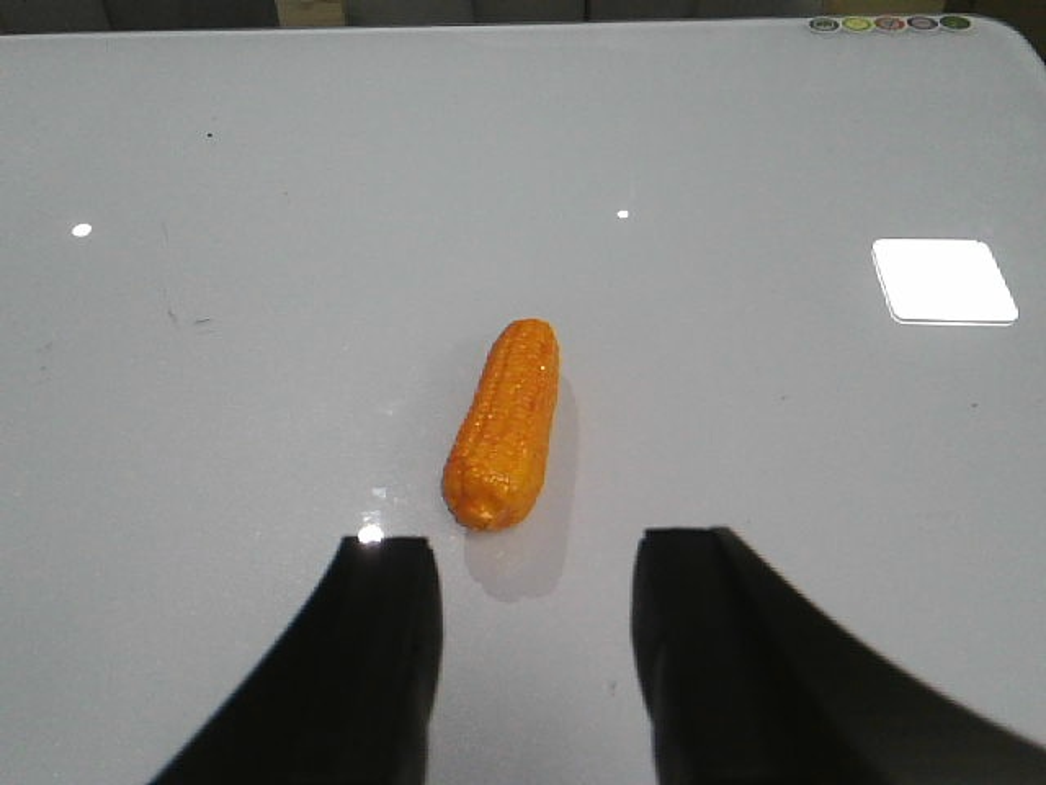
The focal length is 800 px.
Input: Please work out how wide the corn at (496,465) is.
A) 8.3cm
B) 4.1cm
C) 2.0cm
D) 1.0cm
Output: B
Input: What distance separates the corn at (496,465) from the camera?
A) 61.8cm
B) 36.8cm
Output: B
